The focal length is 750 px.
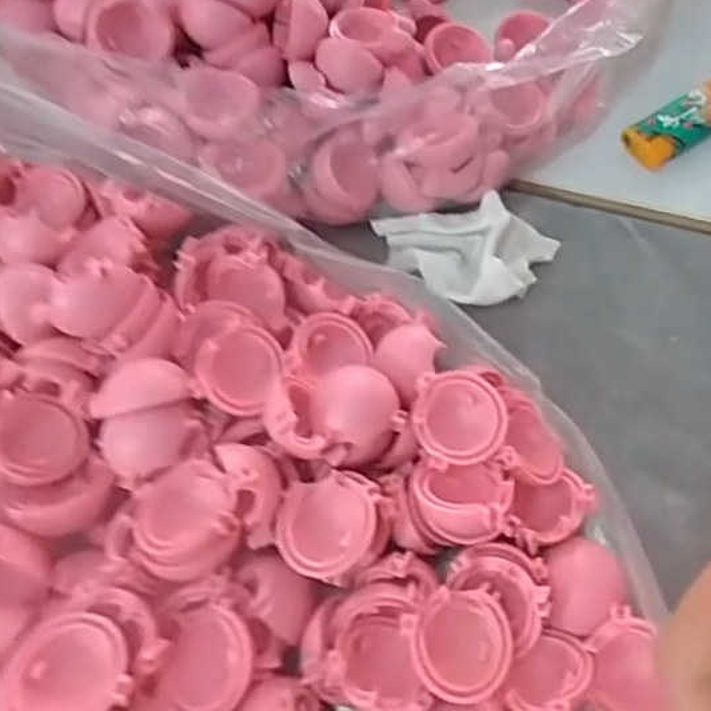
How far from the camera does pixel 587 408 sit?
0.906 ft

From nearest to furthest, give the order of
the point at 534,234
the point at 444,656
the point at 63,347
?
the point at 444,656, the point at 63,347, the point at 534,234

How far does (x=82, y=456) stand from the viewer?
0.874 feet

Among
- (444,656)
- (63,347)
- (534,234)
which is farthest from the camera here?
(534,234)

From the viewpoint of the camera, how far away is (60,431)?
0.873 feet

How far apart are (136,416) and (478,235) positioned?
0.481 ft

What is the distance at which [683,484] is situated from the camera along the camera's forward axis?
25.9cm

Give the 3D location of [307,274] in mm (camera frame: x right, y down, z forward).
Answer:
(-17, -32, 284)

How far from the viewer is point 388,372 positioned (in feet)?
0.85

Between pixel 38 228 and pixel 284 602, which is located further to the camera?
pixel 38 228

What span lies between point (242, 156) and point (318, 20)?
0.227 ft

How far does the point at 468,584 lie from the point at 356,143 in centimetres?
17.3

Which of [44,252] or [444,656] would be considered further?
[44,252]

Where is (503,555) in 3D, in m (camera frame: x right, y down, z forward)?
(0.047, 0.060, 0.239)

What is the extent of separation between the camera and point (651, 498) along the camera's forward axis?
0.851 ft

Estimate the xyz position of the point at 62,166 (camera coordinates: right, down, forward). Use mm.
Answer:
(-108, -73, 294)

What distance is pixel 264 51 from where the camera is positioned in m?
0.30

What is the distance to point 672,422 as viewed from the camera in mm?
269

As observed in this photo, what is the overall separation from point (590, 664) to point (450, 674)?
4.1 centimetres

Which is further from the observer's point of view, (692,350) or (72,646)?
(692,350)

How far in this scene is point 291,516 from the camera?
24.3cm

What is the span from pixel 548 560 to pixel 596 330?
0.307 ft

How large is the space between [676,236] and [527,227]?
6.5cm
